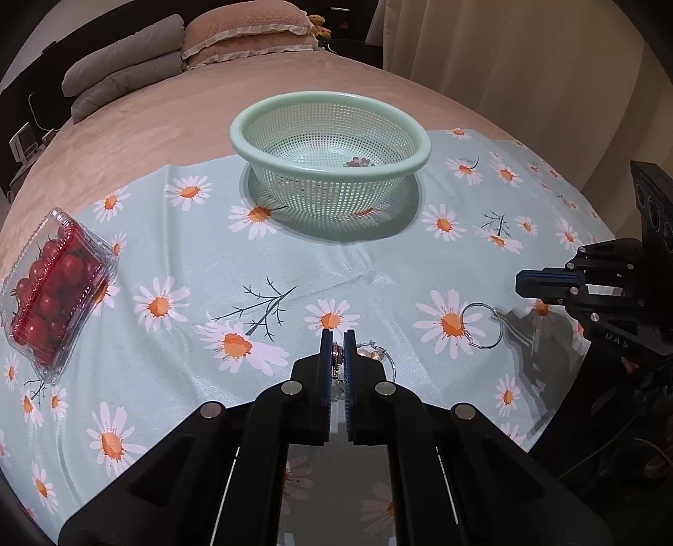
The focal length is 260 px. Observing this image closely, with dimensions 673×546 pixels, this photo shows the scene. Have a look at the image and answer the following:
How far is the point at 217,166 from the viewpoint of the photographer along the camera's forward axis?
0.926ft

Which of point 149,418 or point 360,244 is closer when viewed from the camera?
point 149,418

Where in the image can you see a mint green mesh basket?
(332,139)

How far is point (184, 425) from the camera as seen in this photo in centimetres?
5.6

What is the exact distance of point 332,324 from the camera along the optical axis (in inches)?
7.66

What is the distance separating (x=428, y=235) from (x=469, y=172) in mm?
171

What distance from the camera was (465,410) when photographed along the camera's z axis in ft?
0.210

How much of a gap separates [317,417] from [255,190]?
0.252 m

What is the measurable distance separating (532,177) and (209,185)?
531 millimetres

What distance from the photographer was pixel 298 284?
8.28 inches

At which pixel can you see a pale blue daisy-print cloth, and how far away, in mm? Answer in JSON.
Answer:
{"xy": [189, 269], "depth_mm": 201}

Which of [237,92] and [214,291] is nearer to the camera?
[214,291]

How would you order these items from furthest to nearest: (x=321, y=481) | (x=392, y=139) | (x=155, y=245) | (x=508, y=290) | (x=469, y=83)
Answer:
1. (x=469, y=83)
2. (x=392, y=139)
3. (x=508, y=290)
4. (x=155, y=245)
5. (x=321, y=481)

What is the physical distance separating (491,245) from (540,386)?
0.169m

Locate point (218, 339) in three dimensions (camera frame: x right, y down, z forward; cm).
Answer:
(-8.6, 4.9, 17.2)

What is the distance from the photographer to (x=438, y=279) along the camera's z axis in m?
0.228

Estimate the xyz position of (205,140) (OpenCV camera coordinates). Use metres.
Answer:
(-0.199, -0.203, 0.322)

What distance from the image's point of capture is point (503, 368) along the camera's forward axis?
18.2cm

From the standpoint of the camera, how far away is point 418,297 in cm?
21.4
